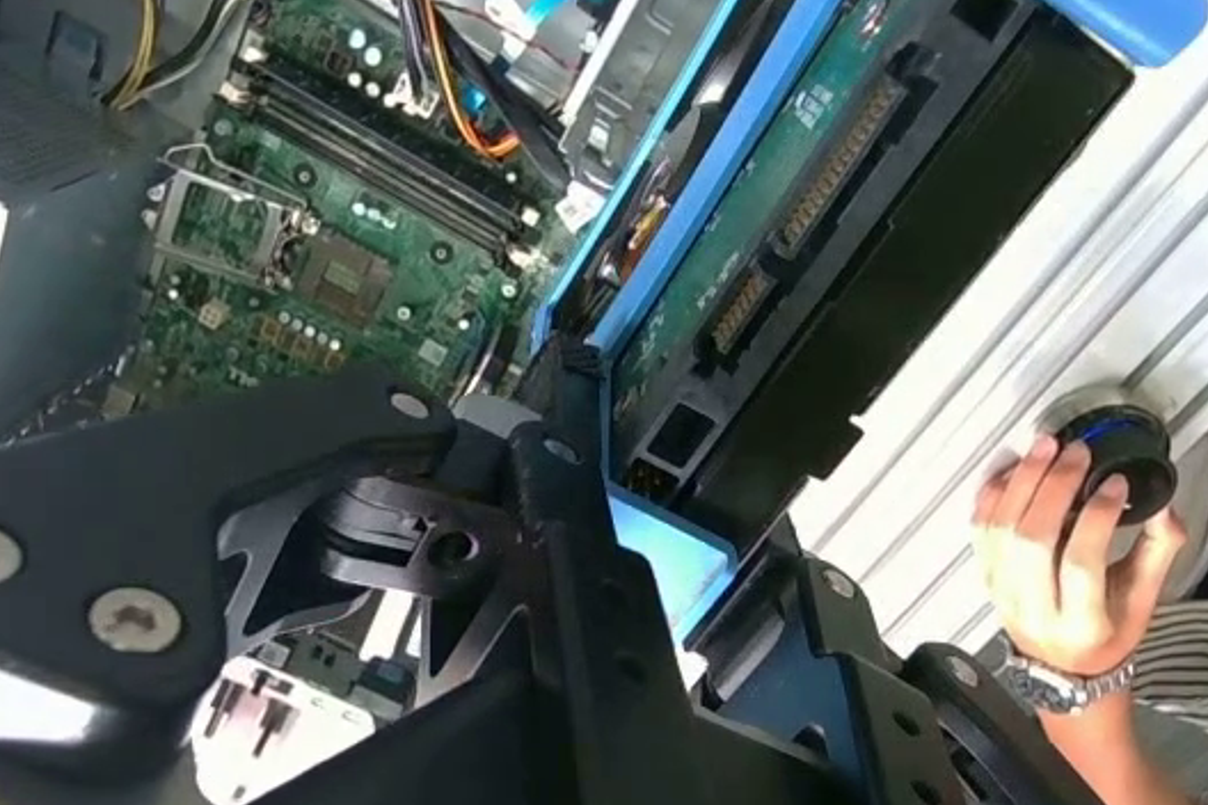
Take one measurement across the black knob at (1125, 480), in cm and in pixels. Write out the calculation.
True span ≈ 6.3 cm
Opposite edges: (1103, 405), (1138, 521)
Span in the image = √((1138 − 1103)² + (521 − 405)²) = 121 px
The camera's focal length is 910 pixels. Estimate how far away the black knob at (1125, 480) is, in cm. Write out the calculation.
Depth = focal length × true span ÷ span in the image = 910 × 6.3 ÷ 121 = 47.4 cm
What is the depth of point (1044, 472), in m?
0.486
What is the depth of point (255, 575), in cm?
9.5
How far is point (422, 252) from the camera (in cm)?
45.8
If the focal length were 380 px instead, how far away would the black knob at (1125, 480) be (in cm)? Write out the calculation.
Depth = focal length × true span ÷ span in the image = 380 × 6.3 ÷ 121 = 19.8 cm
